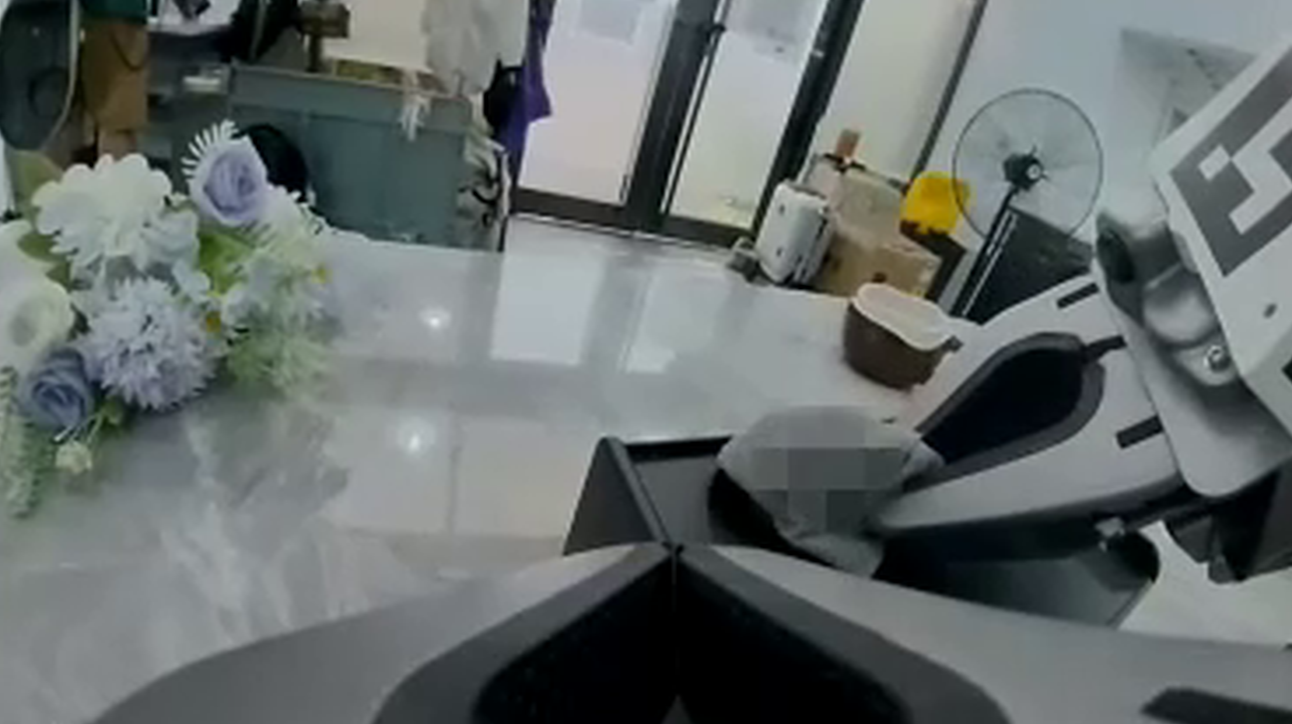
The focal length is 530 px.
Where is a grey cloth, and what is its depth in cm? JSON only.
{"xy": [821, 473], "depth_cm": 17.0}
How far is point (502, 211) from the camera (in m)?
2.27
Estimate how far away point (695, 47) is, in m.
2.61
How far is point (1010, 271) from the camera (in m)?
2.93
